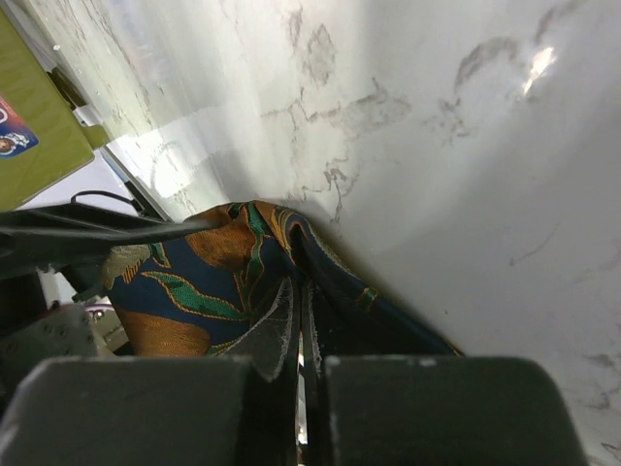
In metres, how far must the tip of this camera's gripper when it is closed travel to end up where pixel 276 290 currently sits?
0.011

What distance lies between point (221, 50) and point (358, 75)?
0.050 m

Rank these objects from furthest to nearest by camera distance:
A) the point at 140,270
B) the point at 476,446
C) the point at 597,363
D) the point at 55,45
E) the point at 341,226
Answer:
the point at 55,45, the point at 140,270, the point at 341,226, the point at 597,363, the point at 476,446

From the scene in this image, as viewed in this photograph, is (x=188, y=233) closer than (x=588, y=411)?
No

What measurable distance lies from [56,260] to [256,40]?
0.111m

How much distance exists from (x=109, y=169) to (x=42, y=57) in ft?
1.320

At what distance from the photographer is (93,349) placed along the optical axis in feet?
0.637

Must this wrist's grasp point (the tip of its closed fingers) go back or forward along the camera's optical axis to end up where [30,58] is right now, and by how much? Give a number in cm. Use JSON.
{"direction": "forward", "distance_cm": 22.7}

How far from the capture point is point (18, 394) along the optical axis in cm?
3.3

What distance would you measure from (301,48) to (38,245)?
0.393 ft

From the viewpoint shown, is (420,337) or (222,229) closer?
(420,337)

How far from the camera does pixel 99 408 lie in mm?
31

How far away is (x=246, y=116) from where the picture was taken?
11.0 centimetres

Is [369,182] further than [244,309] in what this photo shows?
No

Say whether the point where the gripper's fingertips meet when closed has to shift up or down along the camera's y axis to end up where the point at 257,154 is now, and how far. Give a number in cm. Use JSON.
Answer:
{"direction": "up", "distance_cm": 4.6}

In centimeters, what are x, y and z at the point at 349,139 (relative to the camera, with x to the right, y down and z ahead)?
(0.8, -1.9, 7.7)

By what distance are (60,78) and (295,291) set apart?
18.28 inches

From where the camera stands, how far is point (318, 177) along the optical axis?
9.8 centimetres

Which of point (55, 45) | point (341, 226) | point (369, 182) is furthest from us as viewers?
point (55, 45)

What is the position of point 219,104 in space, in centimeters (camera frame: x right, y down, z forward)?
(-2.8, -4.1, 12.1)

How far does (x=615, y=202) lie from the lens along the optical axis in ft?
0.143

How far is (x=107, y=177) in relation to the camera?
2.619 feet

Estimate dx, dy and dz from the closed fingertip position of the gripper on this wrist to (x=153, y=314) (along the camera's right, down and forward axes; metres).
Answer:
(-0.060, 0.011, 0.002)

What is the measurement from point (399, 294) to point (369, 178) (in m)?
0.037

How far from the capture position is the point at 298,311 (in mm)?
109

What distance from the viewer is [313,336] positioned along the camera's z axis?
0.088 metres

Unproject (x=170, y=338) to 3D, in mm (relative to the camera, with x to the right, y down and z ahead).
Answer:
(-56, 42, 152)
